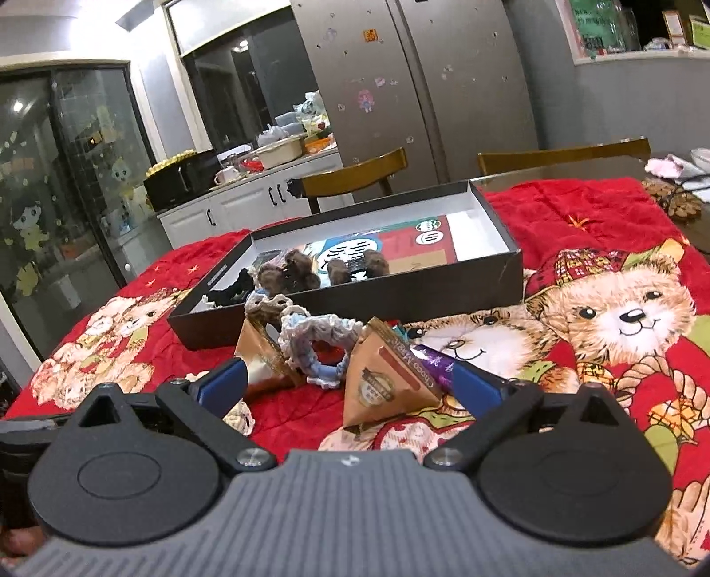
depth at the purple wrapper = 0.186 metres
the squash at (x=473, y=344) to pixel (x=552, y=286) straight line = not in view
